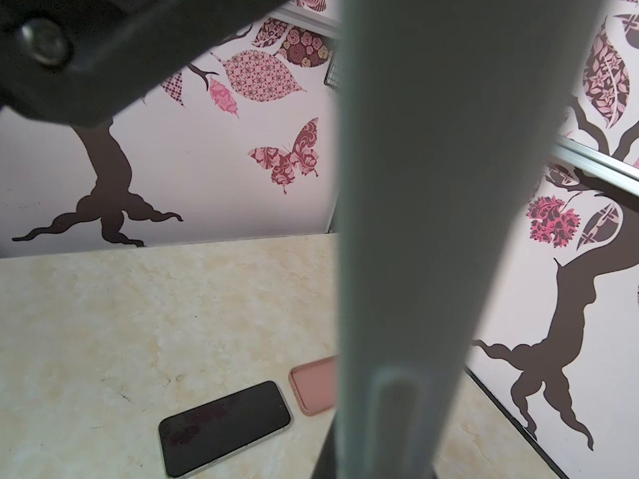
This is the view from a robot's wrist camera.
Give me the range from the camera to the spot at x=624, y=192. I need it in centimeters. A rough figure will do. About 43 cm.
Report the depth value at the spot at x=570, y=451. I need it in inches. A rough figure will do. The spot at x=570, y=451 sits about 20 in away.
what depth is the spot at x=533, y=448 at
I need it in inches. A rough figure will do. 21 in from the camera.
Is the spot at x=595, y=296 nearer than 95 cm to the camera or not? Yes.
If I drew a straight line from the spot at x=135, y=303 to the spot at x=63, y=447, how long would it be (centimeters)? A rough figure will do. I'd say 21 cm.
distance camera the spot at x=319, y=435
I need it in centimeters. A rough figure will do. Its depth is about 47 cm.
